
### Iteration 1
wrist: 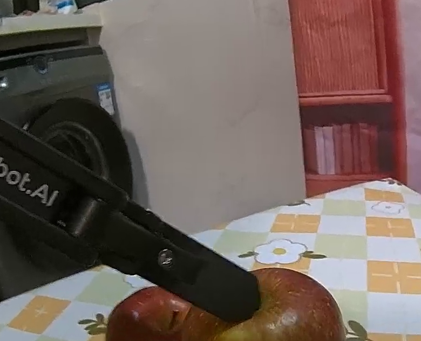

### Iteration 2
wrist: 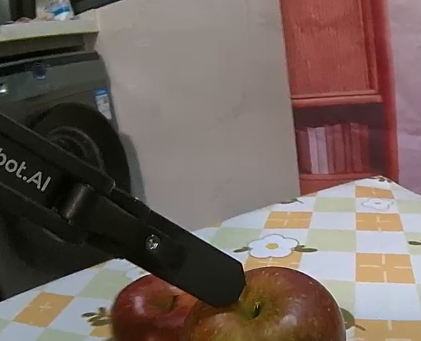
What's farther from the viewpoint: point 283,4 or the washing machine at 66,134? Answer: The washing machine at 66,134.
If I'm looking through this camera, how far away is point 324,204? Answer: Approximately 52 centimetres.
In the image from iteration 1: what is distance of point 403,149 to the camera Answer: Approximately 73 centimetres.
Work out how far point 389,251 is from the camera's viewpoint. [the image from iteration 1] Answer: Approximately 37 centimetres.
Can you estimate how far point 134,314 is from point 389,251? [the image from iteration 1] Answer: Approximately 28 centimetres.
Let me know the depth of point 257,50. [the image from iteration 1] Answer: Approximately 110 centimetres.
